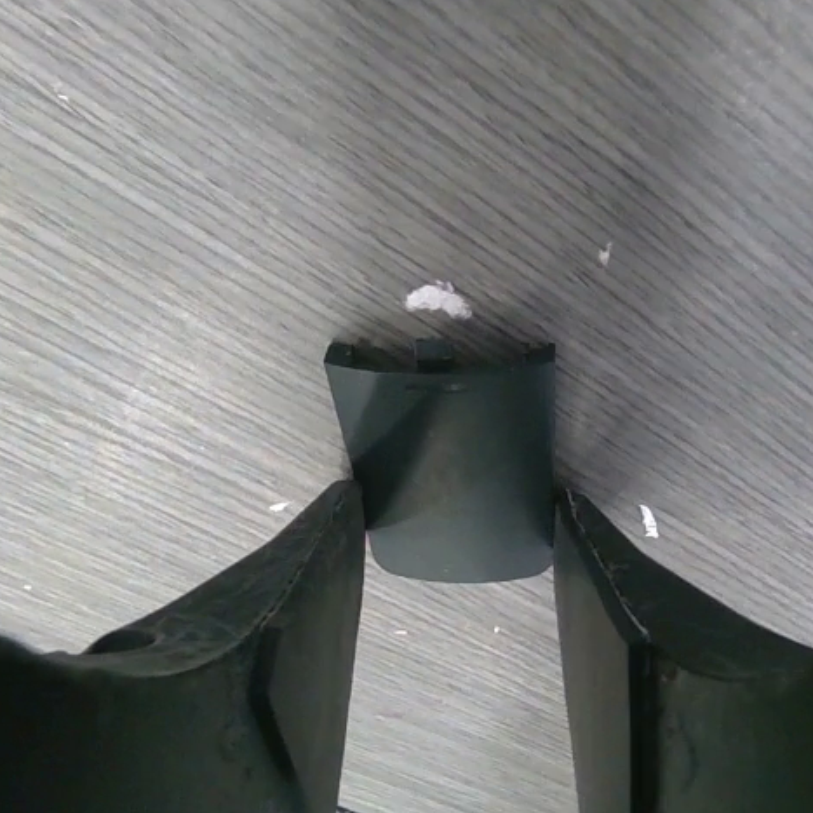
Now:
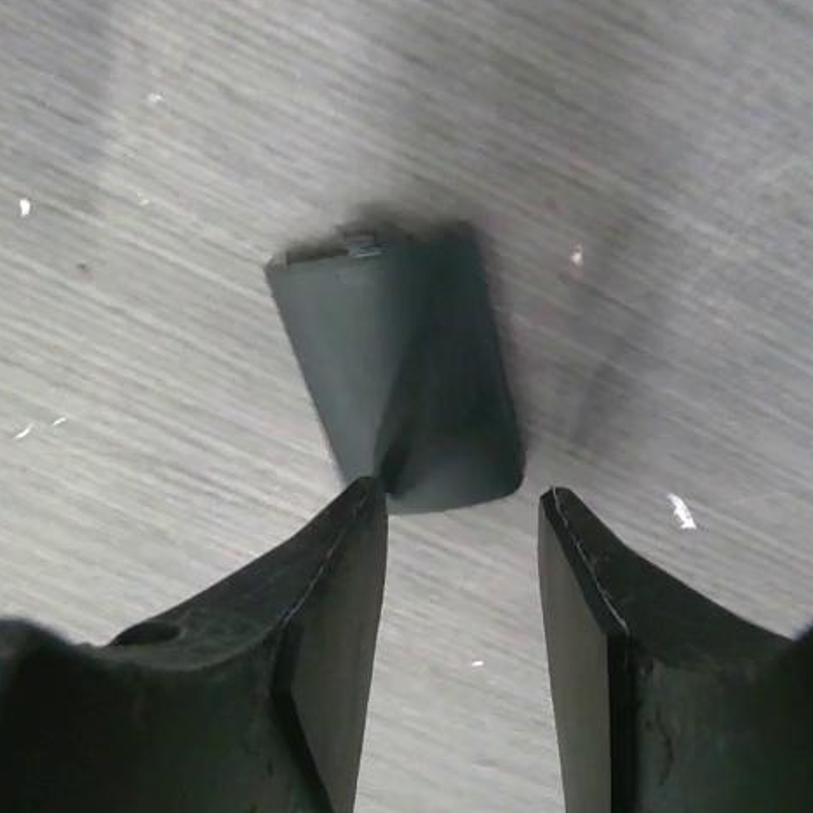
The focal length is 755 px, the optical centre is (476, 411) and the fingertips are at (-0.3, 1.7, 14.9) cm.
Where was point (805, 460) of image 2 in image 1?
[785, 489]
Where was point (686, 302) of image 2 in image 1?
[714, 323]
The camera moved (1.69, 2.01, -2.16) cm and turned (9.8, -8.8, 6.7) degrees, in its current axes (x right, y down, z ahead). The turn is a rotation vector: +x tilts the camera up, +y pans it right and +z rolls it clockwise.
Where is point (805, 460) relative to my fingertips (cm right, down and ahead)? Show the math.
Same point in image 1: (785, 489)
Lens distortion: small
Without the rotation = (785, 489) rotated by (-9.8, 8.8, -6.7) degrees = (959, 587)
Disparity in x = 959 − 805 = 154 px
Pixels from centre = 959 − 476 = 483 px
Depth = (focal length × move right − pixels from centre × move ahead) / disparity = (755 × 1.69 − 483 × (-2.16)) / 154 = (1275.95 − (-1043.28)) / 154 = 2319.23 / 154 = 15.1 cm
Right of the camera = (x − centre x) × depth / focal length = (805 − 476) × 15.1 / 755 = 6.6 cm
Down from the camera = (y − centre y) × depth / focal length = (460 − 411) × 15.1 / 755 = 1.0 cm
Offset = (right, down, depth) − fingertips = (6.6, 1.0, 15.1) − (-0.3, 1.7, 14.9) = (6.9, -0.7, 0.2) cm
Would the fingertips close on that exact spot? no
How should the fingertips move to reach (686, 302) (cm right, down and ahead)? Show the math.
Same point in image 1: (714, 323)
Lens distortion: small
Without the rotation = (714, 323) rotated by (-9.8, 8.8, -6.7) degrees = (841, 415)
Disparity in x = 841 − 686 = 155 px
Pixels from centre = 841 − 476 = 365 px
Depth = (focal length × move right − pixels from centre × move ahead) / disparity = (755 × 1.69 − 365 × (-2.16)) / 155 = (1275.95 − (-788.4)) / 155 = 2064.35 / 155 = 13.3 cm
Right of the camera = (x − centre x) × depth / focal length = (686 − 476) × 13.3 / 755 = 3.7 cm
Down from the camera = (y − centre y) × depth / focal length = (302 − 411) × 13.3 / 755 = -1.9 cm
Offset = (right, down, depth) − fingertips = (3.7, -1.9, 13.3) − (-0.3, 1.7, 14.9) = (4.0, -3.6, -1.6) cm
Would the fingertips close on that exact spot? no
